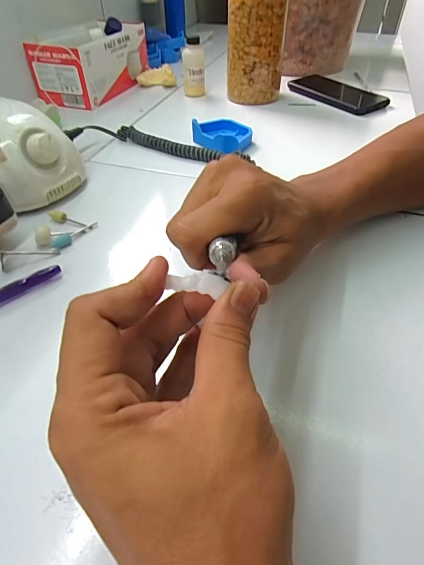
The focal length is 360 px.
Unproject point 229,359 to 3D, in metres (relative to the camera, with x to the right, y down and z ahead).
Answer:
(0.007, 0.032, 0.148)

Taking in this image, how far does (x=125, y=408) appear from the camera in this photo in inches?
5.25

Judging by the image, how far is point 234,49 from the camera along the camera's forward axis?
547 mm

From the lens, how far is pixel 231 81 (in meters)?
0.58

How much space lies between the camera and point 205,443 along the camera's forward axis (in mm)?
123

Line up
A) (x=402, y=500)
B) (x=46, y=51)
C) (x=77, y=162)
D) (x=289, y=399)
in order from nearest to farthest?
(x=402, y=500) → (x=289, y=399) → (x=77, y=162) → (x=46, y=51)

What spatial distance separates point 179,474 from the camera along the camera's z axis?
0.382 ft

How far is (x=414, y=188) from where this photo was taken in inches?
12.90

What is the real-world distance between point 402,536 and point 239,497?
0.391ft

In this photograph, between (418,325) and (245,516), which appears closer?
(245,516)

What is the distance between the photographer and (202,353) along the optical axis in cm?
15.4

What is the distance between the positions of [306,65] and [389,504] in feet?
2.45

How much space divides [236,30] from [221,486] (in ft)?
1.97

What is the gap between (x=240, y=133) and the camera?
1.592 ft

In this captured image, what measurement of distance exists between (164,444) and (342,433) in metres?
0.14

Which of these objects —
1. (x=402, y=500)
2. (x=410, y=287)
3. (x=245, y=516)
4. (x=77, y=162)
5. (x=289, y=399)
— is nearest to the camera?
(x=245, y=516)

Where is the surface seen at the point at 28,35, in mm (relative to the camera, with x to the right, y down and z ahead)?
(-331, -445, 650)

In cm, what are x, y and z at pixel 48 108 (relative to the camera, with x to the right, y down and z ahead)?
(-23.0, -24.4, 50.7)

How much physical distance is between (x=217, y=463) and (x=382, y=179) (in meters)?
0.27

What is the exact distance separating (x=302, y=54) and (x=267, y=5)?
0.21m

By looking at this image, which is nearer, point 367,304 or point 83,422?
point 83,422

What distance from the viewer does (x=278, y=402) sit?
229mm

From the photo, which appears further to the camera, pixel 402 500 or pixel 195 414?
pixel 402 500
